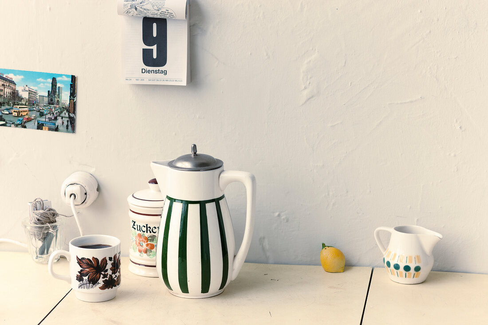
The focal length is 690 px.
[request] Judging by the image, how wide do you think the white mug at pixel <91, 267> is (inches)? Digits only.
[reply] 4.5
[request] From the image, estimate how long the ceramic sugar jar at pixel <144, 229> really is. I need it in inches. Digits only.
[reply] 6.9
